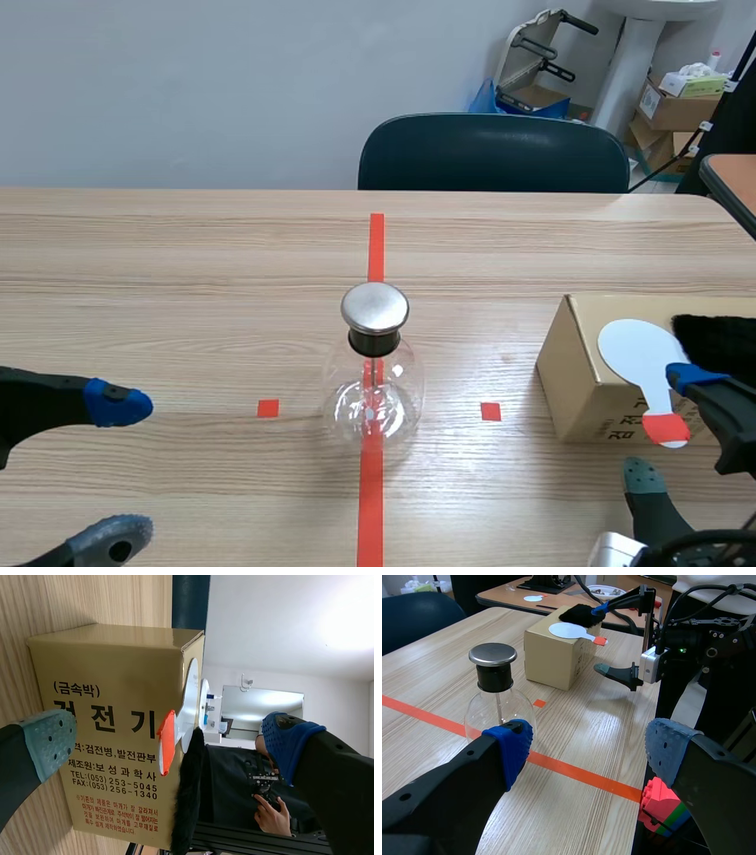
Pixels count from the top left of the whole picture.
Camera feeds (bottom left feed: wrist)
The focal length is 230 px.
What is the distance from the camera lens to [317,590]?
1356 millimetres

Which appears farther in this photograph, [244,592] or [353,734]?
[353,734]

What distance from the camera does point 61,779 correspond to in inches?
7.68

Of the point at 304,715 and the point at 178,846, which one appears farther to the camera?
the point at 304,715

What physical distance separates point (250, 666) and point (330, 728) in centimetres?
108.5

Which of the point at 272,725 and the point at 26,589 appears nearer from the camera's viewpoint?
the point at 272,725

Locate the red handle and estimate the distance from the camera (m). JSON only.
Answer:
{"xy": [166, 741], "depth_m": 0.102}

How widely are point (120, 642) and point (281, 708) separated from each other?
2855 millimetres

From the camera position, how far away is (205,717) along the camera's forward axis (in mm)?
2634

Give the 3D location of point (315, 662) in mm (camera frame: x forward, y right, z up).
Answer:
(2242, 1238, 503)

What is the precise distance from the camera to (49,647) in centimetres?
14.3

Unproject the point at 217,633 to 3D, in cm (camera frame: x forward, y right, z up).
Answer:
(201.8, 23.9, 71.3)

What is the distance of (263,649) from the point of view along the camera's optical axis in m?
2.168

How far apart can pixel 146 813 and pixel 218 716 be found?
2.514m

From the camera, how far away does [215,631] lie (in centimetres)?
200.1

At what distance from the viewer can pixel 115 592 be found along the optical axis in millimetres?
251

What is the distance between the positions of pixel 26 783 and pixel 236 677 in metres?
2.725

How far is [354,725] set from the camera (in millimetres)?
2400
